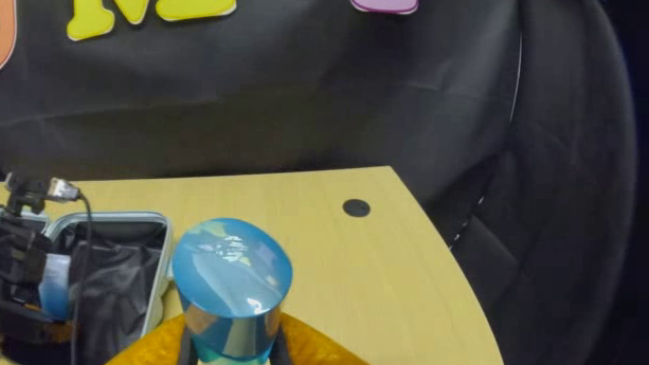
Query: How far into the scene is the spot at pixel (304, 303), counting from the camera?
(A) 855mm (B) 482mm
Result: (B)
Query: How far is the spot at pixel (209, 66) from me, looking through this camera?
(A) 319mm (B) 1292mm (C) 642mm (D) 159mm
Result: (C)
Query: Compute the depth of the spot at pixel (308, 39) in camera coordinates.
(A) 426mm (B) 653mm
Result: (B)
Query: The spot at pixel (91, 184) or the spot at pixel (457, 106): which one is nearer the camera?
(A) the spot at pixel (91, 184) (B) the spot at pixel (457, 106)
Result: (A)
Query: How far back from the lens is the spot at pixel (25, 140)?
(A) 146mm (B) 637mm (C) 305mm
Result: (B)
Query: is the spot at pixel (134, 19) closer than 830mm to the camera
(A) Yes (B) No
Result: (A)
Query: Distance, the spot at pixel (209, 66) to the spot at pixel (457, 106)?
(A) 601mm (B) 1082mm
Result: (A)
